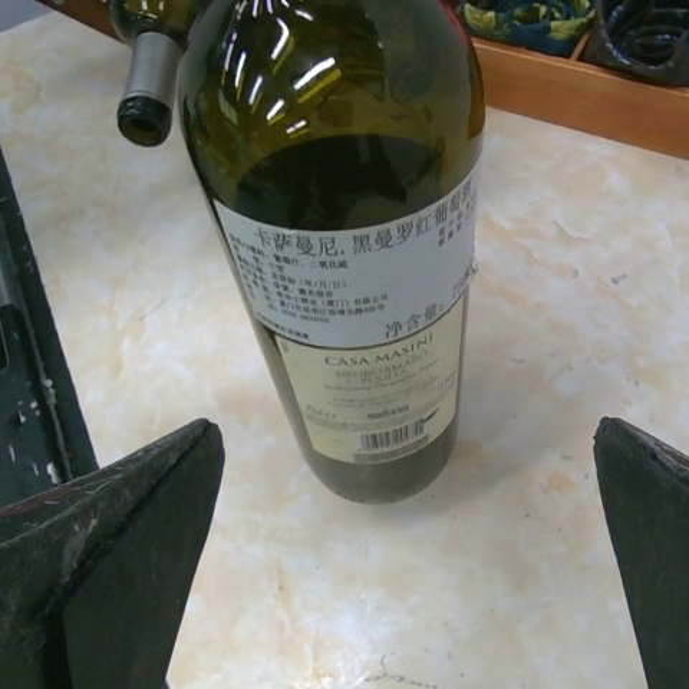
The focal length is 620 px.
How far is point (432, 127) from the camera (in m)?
0.133
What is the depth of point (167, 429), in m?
0.349
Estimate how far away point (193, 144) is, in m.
0.136
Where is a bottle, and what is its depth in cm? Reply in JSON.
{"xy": [333, 85], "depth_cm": 12.3}
